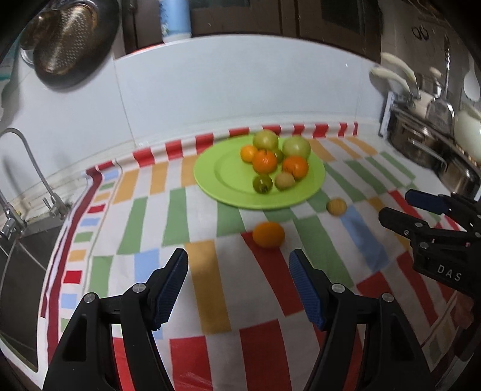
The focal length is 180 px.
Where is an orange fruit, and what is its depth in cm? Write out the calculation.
Position in the image: (268, 235)
Edge pixels: (252, 235), (284, 235)
Size in pixels = 284 - 252 = 32 px
Physical size: about 3.5 cm
Depth = focal length * physical size / size in pixels = 180 * 3.5 / 32 = 19.7 cm
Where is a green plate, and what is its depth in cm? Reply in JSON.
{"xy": [221, 174], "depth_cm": 30.4}
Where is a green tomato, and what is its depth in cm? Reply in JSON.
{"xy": [296, 146], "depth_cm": 28.2}
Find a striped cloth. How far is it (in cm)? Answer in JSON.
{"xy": [237, 329], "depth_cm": 14.0}
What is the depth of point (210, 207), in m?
0.255
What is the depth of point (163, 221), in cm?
24.0
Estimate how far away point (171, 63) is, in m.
0.254
